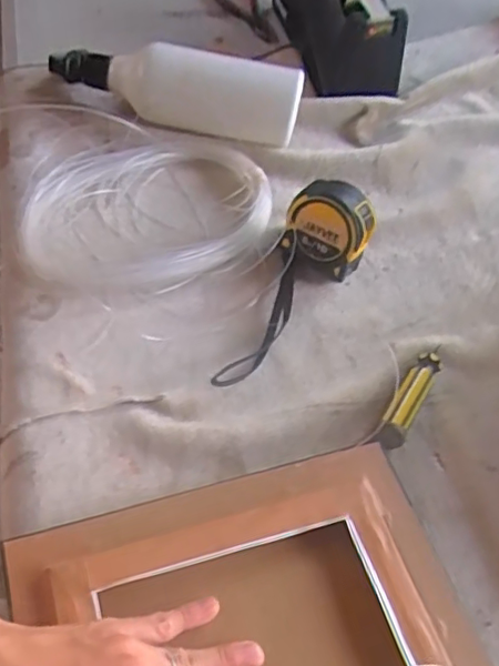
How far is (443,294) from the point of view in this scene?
53.0 cm

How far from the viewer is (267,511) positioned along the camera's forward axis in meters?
0.38

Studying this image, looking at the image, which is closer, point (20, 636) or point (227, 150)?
point (20, 636)

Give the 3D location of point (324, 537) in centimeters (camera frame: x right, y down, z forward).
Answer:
(4.5, 12.3, 37.3)

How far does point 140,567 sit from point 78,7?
62.4cm

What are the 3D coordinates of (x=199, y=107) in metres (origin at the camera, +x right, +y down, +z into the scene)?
(-0.046, -0.203, 0.584)

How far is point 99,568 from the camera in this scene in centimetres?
34.5

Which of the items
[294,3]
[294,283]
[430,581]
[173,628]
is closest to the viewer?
[173,628]

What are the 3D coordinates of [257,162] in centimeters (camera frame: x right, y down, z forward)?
(0.7, -15.4, 58.6)

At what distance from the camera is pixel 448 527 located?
1.345ft

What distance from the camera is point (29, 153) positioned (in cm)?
57.2

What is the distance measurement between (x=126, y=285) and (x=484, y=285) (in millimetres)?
294

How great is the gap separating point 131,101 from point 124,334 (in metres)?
0.26

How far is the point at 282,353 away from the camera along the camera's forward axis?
0.47 m

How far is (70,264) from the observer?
495 mm

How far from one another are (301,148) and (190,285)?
0.632 ft

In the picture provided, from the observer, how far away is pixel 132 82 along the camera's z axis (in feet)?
1.95

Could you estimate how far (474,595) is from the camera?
385 mm

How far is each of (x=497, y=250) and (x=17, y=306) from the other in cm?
40.6

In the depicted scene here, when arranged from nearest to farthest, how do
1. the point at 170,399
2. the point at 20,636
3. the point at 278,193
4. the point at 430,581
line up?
the point at 20,636 < the point at 430,581 < the point at 170,399 < the point at 278,193

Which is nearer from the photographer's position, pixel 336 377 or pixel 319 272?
pixel 336 377

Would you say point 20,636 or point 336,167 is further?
point 336,167

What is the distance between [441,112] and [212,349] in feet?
1.22
